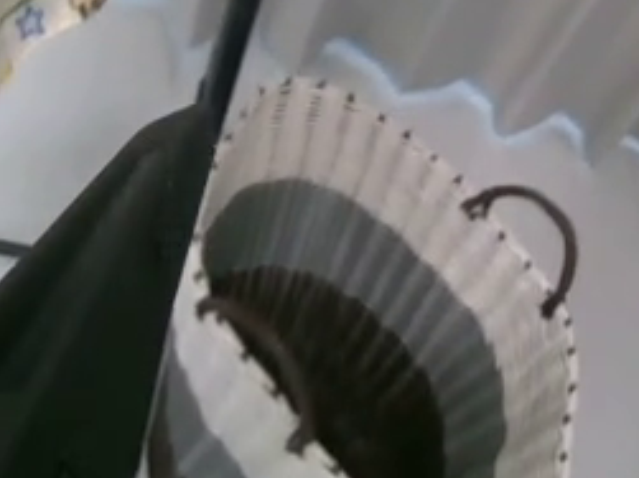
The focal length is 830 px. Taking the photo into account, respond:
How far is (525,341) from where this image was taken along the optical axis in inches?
33.48

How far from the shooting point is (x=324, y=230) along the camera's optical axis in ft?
3.357

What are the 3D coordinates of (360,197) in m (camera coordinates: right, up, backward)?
(0.049, 0.050, -0.966)

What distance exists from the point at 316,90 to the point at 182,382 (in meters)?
0.321

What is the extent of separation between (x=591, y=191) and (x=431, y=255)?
0.689m

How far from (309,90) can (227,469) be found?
38.1cm

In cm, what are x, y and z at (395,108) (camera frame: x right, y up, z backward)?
(13.9, 23.8, -147.5)

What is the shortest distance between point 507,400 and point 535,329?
97 millimetres

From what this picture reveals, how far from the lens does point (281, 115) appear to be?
89.8cm

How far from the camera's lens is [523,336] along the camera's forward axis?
0.855m

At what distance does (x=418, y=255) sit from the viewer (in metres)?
0.959

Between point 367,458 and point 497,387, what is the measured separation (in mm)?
263

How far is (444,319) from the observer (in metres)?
0.974

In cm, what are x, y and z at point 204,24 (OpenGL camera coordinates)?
(-18.5, 35.4, -136.8)

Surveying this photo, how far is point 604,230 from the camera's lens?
1.471 metres

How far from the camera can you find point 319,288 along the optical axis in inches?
42.75

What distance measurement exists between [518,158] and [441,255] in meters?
0.642

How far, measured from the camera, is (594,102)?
1503 mm
